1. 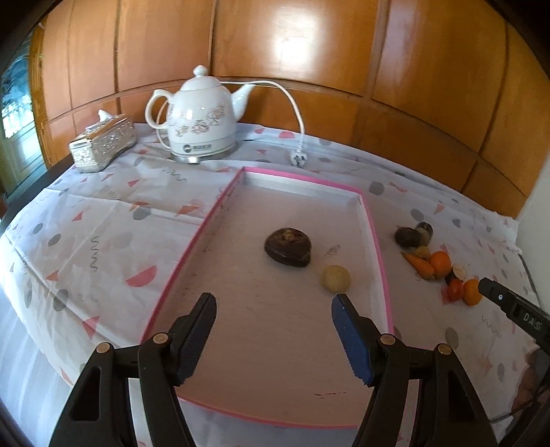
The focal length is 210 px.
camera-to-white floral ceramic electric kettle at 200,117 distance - 31.5 centimetres
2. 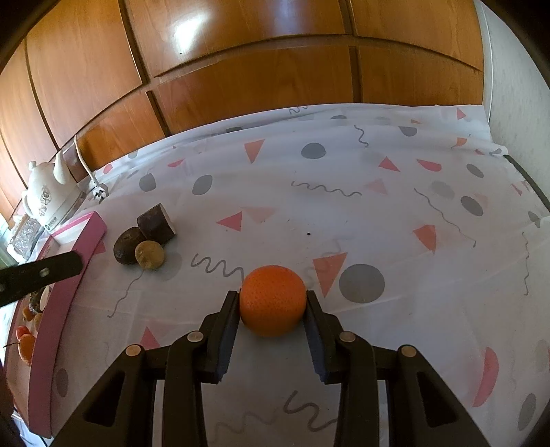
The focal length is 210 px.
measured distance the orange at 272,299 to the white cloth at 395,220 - 12.4 centimetres
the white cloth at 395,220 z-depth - 15.1 centimetres
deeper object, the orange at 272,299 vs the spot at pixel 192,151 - the spot at pixel 192,151
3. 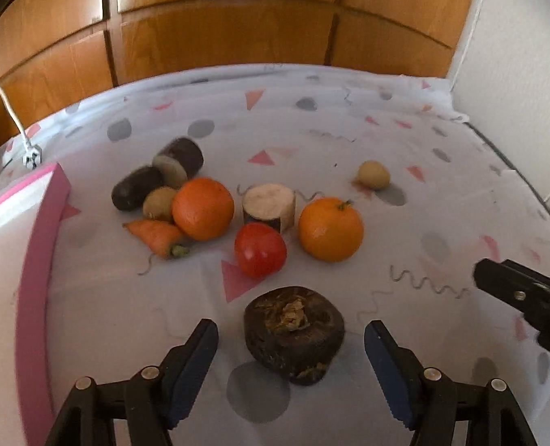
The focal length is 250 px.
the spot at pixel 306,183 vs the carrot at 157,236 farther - the spot at pixel 306,183
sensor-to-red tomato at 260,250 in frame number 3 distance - 12.9 centimetres
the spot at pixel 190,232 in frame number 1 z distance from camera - 23.9 centimetres
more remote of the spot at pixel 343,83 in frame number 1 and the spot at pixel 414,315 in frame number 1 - the spot at pixel 343,83 in frame number 1
